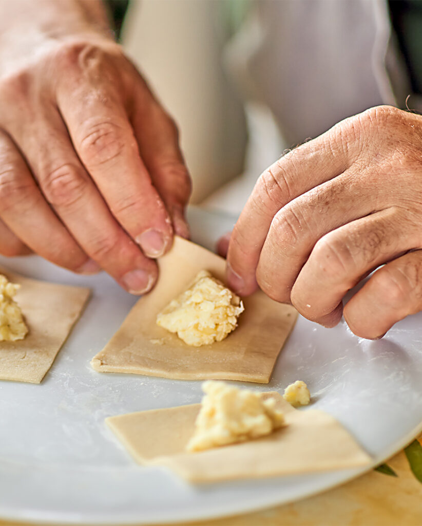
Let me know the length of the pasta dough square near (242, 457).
94 mm
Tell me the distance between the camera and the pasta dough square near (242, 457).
272 mm
